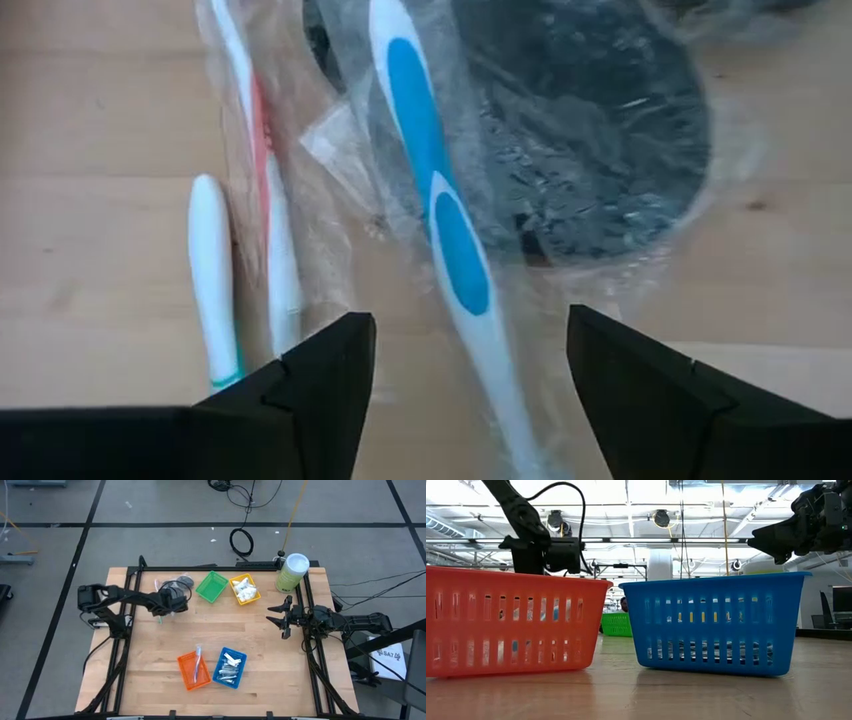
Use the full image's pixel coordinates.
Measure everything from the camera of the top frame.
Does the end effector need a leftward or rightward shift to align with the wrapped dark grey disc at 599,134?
That's right.
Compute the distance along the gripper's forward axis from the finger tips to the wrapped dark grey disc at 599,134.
The wrapped dark grey disc at 599,134: 0.032 metres.
